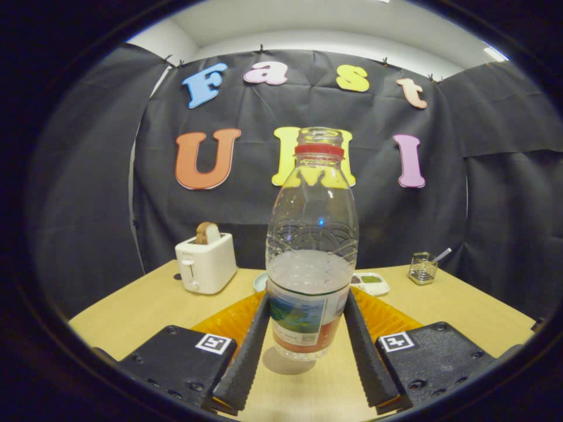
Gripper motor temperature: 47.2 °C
Given the spot at pixel (371, 283) and the spot at (169, 212), return the one farther from the camera.
The spot at (169, 212)
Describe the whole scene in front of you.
A clear plastic bottle with a label is held between the two gripper fingers above a pale wooden table. Behind it on the table are a white toaster, a small open-sided holder and some other small items. Black curtains hang at the back, with large colourful letters attached to them.
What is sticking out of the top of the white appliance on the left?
Slices of what looks like bread
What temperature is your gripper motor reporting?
47.2 °C
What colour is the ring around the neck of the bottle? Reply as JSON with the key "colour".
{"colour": "red"}
